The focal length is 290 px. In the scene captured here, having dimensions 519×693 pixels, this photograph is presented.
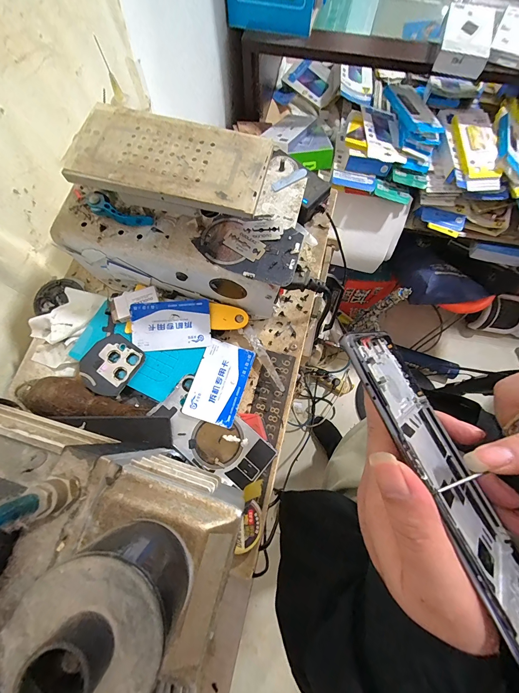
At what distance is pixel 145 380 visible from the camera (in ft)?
1.02

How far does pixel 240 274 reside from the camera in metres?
0.27

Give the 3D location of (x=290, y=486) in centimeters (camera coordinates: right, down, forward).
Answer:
(12.6, 57.8, 119.8)

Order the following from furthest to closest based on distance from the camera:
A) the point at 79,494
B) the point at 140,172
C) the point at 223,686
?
the point at 223,686 > the point at 140,172 > the point at 79,494

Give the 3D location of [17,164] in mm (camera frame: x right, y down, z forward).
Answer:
(-281, -210, 336)

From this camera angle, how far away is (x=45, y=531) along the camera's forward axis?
0.15 metres

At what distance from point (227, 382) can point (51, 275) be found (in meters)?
0.30

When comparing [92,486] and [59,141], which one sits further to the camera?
[59,141]

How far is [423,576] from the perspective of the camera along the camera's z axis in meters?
0.12

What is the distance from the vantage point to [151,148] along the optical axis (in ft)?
0.82

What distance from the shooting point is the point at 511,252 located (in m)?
0.90

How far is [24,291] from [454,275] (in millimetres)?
1186

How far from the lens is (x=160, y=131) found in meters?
0.25

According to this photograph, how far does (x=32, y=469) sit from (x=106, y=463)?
5.2 centimetres

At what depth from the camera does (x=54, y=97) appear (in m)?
0.36

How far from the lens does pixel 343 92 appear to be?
3.088 feet

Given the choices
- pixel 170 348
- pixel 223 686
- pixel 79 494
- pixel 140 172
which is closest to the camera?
pixel 79 494

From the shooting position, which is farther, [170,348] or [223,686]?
[223,686]

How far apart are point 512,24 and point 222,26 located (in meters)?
0.76

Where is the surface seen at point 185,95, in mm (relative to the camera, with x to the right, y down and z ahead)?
(-171, -580, 672)

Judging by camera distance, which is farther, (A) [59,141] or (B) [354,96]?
(B) [354,96]

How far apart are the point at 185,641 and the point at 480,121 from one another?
1.25m

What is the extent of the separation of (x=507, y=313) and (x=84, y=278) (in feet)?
5.79
